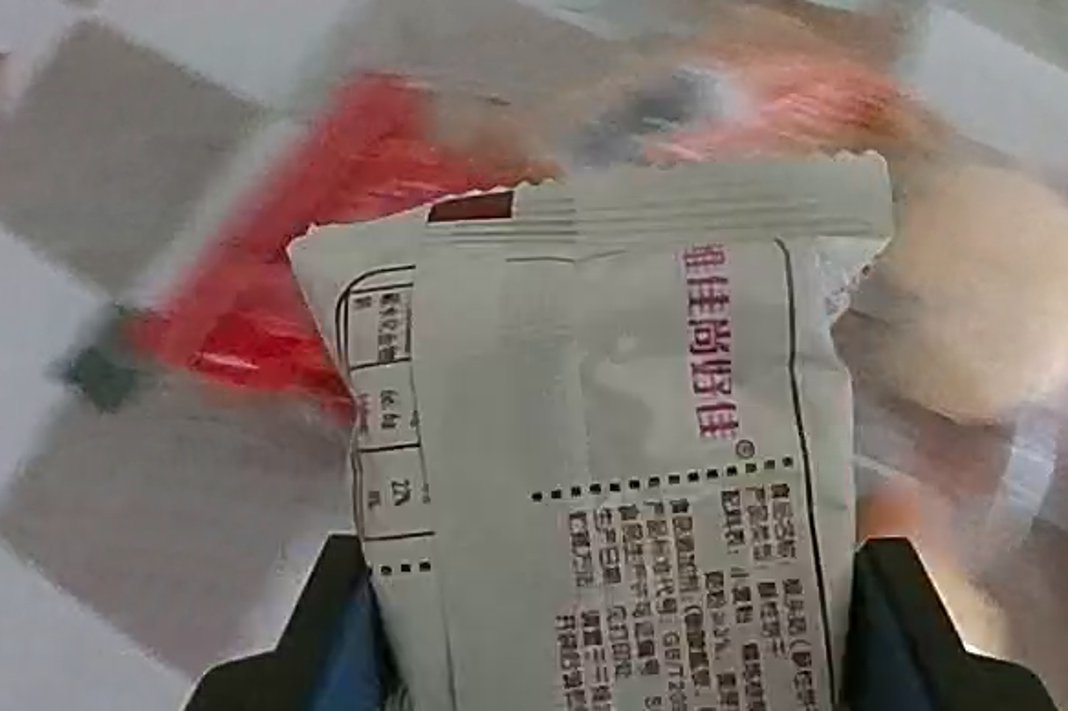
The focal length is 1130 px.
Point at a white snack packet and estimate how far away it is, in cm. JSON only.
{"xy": [609, 427], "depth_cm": 10.7}
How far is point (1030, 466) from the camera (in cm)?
25.0
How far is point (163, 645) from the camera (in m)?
0.216
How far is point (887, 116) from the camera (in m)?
0.242
